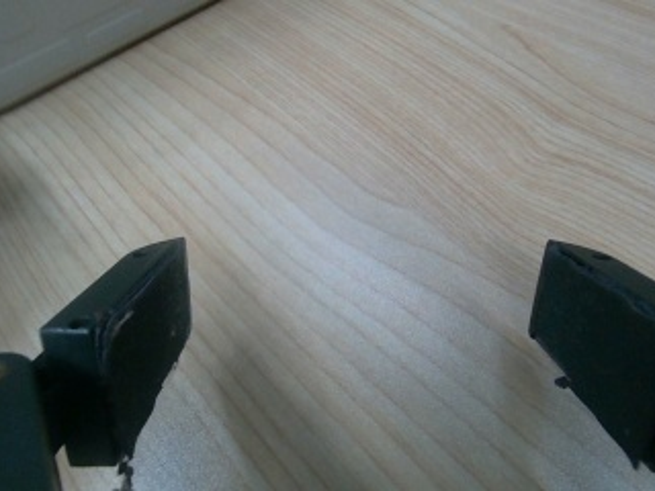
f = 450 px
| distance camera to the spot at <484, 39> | 7 inches |
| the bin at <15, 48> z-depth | 6 inches |
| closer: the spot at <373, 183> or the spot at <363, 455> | the spot at <363, 455> |
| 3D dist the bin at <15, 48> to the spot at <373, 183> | 5 inches |
